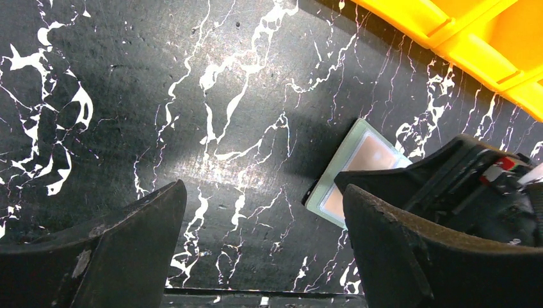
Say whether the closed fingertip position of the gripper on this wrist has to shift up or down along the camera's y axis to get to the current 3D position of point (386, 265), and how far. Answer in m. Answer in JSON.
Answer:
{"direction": "down", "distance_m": 0.020}

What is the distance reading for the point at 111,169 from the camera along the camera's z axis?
0.663ft

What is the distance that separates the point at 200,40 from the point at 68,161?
0.127m

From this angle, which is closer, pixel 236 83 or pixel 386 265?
pixel 386 265

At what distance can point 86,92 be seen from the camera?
0.184m

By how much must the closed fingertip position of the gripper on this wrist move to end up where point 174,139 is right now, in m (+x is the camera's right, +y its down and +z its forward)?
(-0.069, -0.031, 0.064)

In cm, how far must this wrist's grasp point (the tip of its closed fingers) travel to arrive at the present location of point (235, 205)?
10.6

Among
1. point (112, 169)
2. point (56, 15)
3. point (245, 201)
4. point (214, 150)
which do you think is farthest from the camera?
point (245, 201)

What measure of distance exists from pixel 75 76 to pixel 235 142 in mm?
120

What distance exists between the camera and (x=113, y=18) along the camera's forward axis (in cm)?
17.9

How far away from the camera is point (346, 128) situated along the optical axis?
273 mm

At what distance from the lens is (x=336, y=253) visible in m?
0.314

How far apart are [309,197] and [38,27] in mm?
241

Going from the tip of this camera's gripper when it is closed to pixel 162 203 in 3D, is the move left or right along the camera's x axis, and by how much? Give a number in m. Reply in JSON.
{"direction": "left", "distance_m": 0.042}

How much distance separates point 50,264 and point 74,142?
0.528 feet

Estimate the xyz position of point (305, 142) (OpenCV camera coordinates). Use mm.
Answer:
(37, -13, 260)

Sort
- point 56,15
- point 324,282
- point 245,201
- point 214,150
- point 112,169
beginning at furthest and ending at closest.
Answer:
point 324,282
point 245,201
point 214,150
point 112,169
point 56,15

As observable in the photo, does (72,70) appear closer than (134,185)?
Yes

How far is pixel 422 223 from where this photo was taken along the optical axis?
0.090 metres

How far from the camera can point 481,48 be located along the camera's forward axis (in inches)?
9.87

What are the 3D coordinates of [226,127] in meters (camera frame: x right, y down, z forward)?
(-0.032, -0.024, 0.227)

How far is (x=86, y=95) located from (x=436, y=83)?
0.334 metres

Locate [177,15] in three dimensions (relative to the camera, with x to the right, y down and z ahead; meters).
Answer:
(-0.063, -0.099, 0.192)

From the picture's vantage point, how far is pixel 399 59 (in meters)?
0.276

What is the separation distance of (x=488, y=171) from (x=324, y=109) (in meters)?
0.133

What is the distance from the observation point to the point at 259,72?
22.6 centimetres
